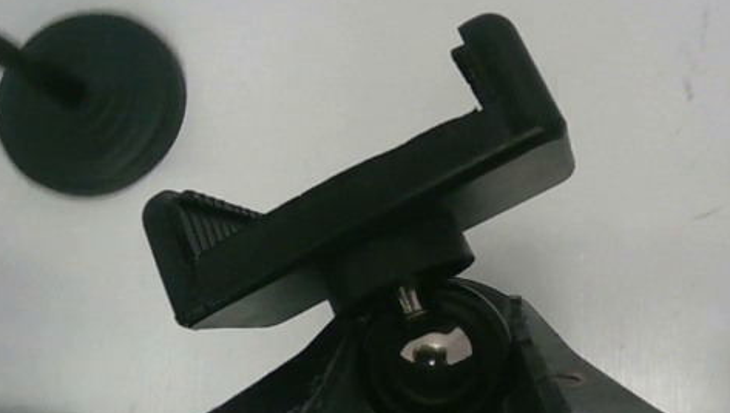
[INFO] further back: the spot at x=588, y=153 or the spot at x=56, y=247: The spot at x=56, y=247
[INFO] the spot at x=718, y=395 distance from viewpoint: 12.0 inches
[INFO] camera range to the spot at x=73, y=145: 16.0 inches
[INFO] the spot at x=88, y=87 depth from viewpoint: 16.2 inches
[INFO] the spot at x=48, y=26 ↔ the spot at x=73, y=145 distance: 3.2 inches
